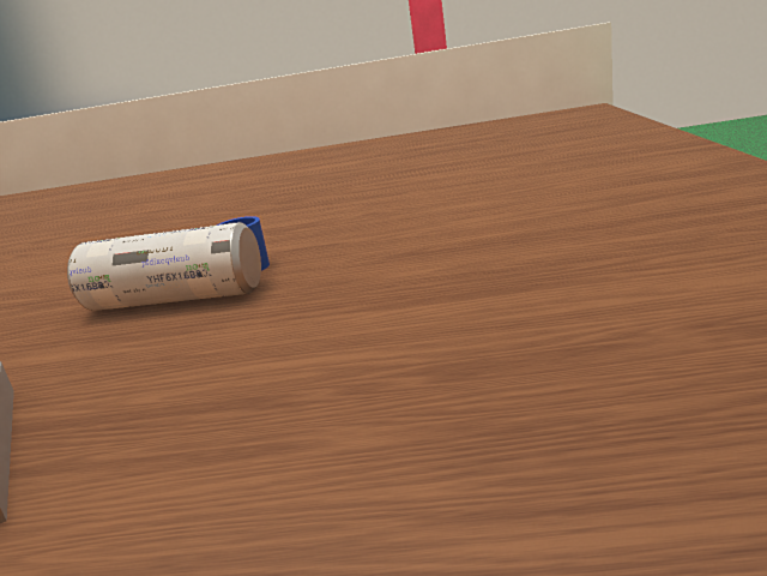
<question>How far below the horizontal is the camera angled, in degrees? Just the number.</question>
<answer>22</answer>
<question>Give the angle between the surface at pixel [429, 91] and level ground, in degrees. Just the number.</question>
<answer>90</answer>
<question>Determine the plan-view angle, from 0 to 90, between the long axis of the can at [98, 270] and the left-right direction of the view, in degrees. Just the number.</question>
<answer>5</answer>
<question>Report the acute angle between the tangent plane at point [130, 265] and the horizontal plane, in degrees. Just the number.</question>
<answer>63</answer>
